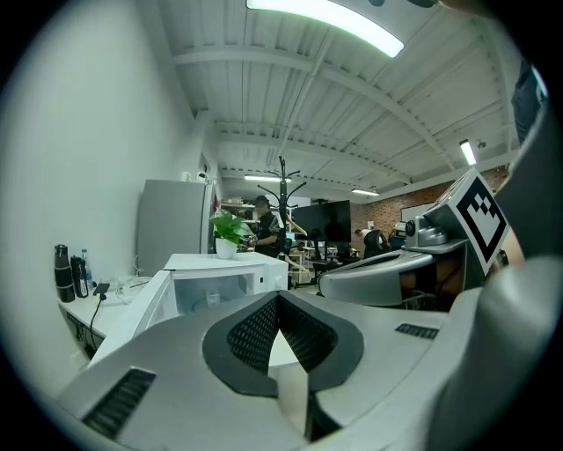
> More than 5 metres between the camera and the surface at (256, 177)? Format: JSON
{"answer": false}
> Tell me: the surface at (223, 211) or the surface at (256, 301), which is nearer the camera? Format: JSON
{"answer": "surface at (256, 301)"}
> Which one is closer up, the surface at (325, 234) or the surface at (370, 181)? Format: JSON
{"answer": "surface at (325, 234)"}
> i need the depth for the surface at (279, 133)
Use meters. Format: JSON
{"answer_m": 2.13}
